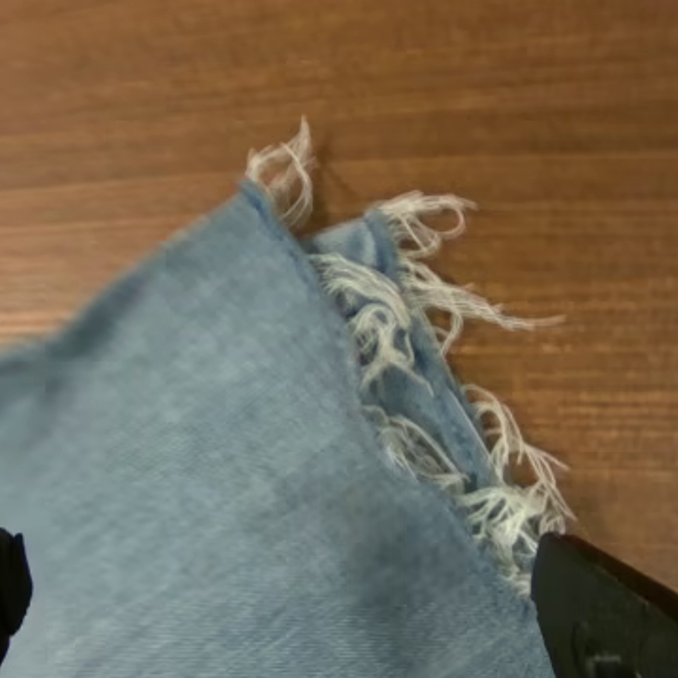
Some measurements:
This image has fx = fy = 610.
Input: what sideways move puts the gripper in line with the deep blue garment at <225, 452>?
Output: The lateral shift required before the jaws line up with the deep blue garment at <225, 452> is 1.6 cm left.
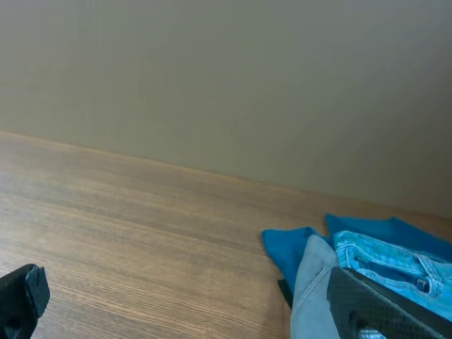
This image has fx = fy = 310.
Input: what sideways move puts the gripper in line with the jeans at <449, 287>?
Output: The lateral shift required before the jaws line up with the jeans at <449, 287> is 29.5 cm right.
